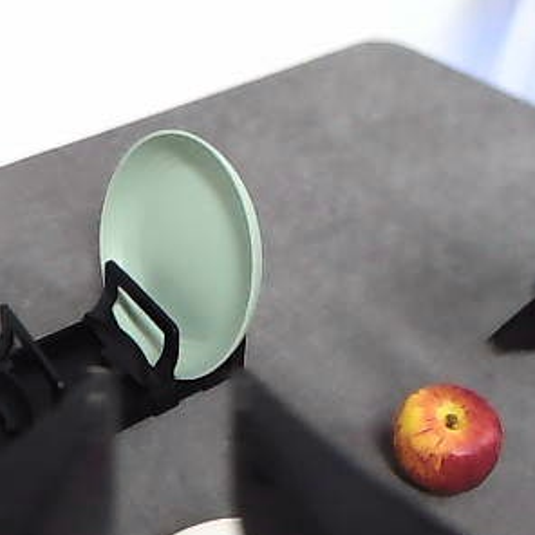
How broad is the apple at (449, 438) (centimetres)? Format: JSON
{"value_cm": 7.4}
From the camera, how far is the apple at (449, 438) (centimetres)? Format: JSON
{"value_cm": 56.2}
